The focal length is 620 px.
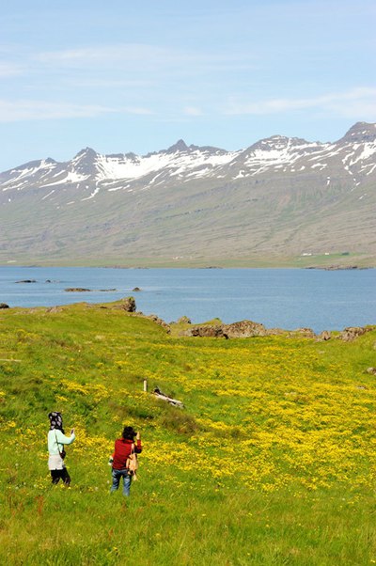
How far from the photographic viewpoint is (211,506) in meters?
18.7

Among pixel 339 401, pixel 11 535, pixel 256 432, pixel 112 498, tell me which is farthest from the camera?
pixel 339 401

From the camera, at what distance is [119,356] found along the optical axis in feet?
158

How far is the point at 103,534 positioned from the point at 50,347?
1164 inches

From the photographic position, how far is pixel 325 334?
7238 centimetres

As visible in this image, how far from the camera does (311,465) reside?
27891mm

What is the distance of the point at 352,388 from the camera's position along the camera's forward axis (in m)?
47.4

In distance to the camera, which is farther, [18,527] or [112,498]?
[112,498]

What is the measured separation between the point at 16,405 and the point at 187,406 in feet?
38.5

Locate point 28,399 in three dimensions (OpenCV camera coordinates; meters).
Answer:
(-7.66, 5.58, 29.75)

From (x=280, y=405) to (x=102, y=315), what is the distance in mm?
41631

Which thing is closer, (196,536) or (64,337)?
(196,536)

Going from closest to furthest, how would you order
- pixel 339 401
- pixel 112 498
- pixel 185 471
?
1. pixel 112 498
2. pixel 185 471
3. pixel 339 401

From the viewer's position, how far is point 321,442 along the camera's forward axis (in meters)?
32.3

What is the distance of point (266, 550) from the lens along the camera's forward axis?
14133 millimetres

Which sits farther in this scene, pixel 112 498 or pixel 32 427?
pixel 32 427

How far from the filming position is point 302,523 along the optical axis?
17.6 meters

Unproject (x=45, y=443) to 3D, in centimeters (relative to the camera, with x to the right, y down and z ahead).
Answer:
(-573, 645, 2491)

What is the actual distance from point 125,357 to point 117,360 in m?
2.32

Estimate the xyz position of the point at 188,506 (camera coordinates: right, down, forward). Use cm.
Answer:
(1, 663, 1838)

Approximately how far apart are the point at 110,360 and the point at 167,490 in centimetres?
2400

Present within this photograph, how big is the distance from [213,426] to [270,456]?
16.3ft

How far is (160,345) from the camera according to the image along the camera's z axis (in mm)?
58656
